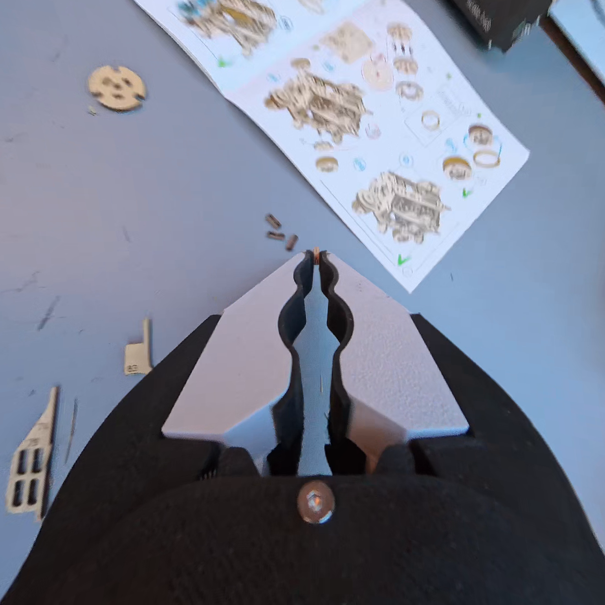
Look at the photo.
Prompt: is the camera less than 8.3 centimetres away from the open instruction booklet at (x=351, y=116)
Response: No.

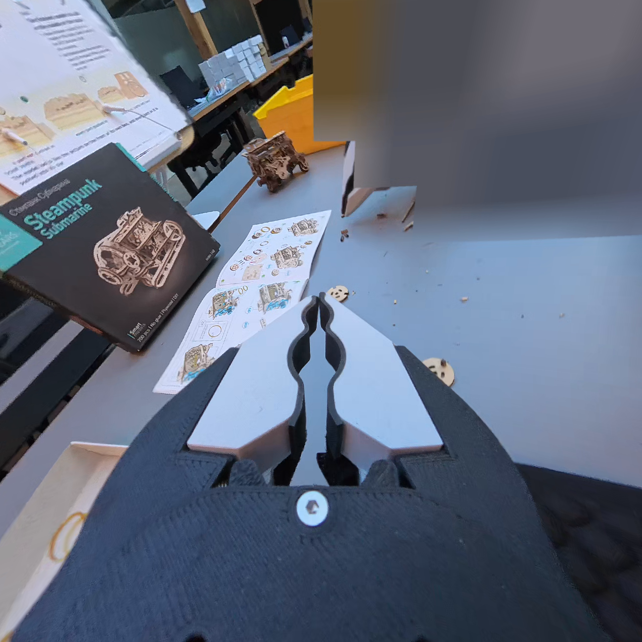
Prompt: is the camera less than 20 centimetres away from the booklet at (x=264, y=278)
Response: No.

